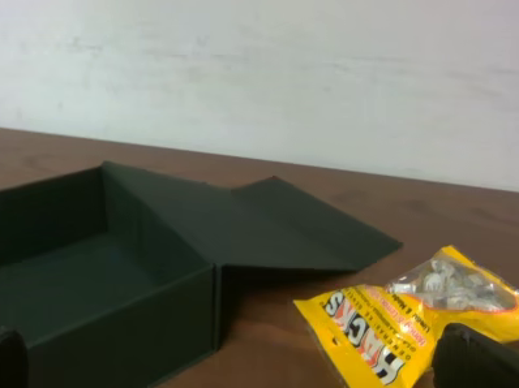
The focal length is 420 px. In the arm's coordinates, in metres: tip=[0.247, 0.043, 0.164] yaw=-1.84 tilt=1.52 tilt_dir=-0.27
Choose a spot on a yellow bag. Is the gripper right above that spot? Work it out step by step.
Yellow bag: pixel (377, 324)
Going straight down, the gripper lands: below the picture
Offset right in the picture ≈ 0.104 m
Offset up in the picture ≈ 0.154 m
Picture right, in the arm's axes = (cos(yaw), sin(yaw)) = (cos(-1.84), sin(-1.84)) = (-0.266, -0.964)
Picture up, in the arm's axes = (-sin(yaw), cos(yaw)) = (0.964, -0.266)
Move = offset right · picture right + offset up · picture up = 0.104 · (-0.266, -0.964) + 0.154 · (0.964, -0.266) = (0.121, -0.141) m
Goal = tip + move = (0.247, 0.043) + (0.121, -0.141) = (0.368, -0.098) m
Length of the move = √(0.121² + (-0.141)²) = 0.186 m
Lined up (within 0.02 m)? 0.186 ≥ 0.02, so no
